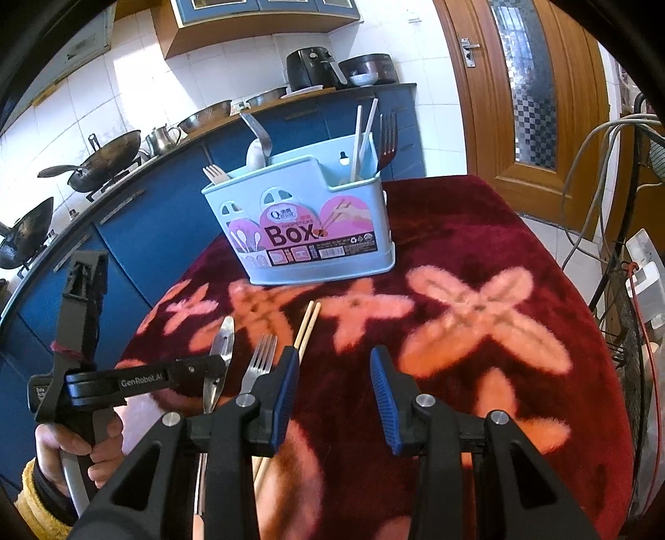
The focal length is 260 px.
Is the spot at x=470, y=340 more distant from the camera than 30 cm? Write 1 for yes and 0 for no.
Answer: 0
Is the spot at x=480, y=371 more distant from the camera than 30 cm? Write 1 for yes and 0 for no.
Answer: 0
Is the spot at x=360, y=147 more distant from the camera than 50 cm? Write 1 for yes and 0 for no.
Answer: 0
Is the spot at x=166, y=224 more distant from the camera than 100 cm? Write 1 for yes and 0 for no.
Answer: 0
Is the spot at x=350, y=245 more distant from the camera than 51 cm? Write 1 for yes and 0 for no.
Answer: 0
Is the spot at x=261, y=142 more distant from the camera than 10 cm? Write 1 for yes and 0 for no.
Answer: 1
